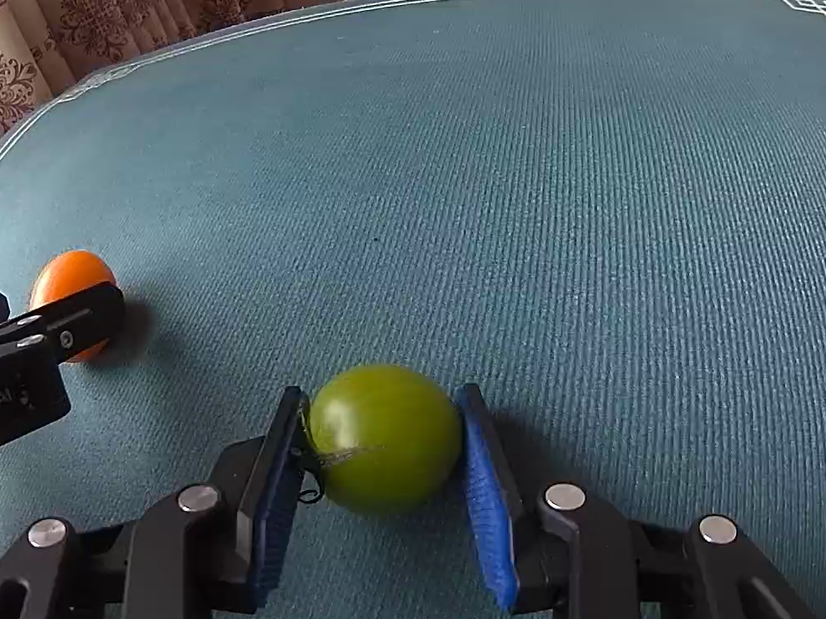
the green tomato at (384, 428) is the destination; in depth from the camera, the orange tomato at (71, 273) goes closer
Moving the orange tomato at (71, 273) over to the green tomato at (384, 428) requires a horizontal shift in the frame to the right.
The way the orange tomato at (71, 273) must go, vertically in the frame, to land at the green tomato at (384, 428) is down.
